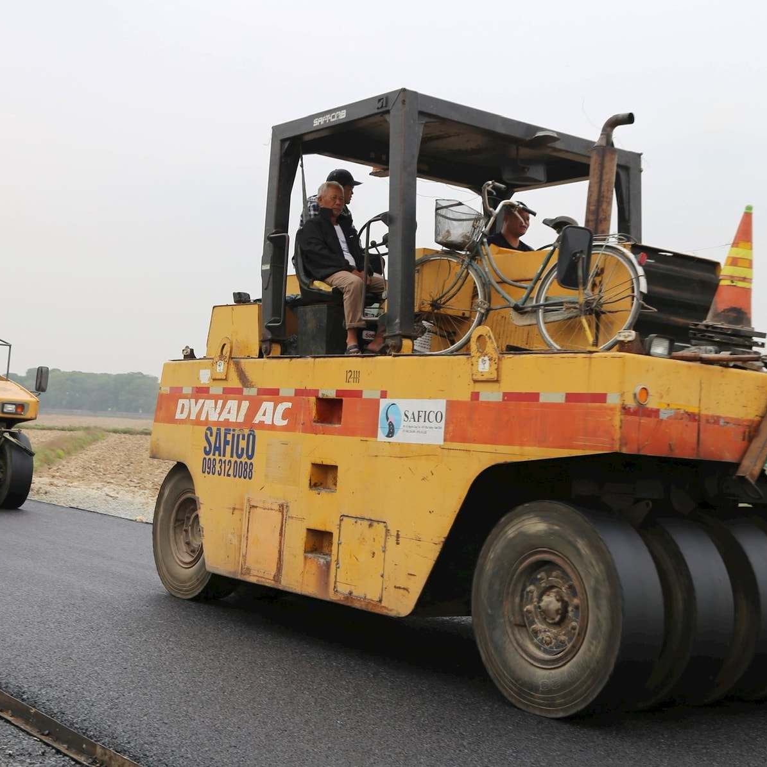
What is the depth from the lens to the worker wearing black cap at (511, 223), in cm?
677.3
